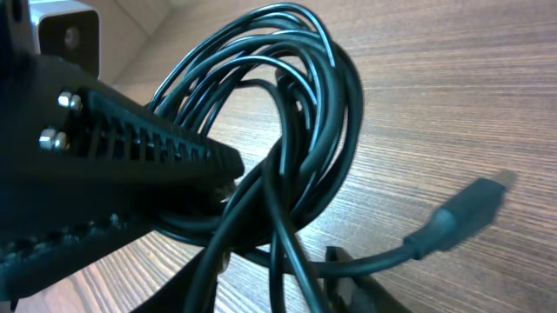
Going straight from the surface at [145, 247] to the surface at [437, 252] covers 29.7 centimeters.
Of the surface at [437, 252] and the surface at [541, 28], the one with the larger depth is the surface at [541, 28].
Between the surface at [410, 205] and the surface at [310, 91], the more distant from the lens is the surface at [410, 205].
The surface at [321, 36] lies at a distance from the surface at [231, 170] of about 6.0 centimeters.
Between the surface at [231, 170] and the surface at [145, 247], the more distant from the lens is the surface at [145, 247].
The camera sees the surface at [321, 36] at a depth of 10.1 centimeters.
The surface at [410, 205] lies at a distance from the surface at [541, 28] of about 18.1 centimeters.
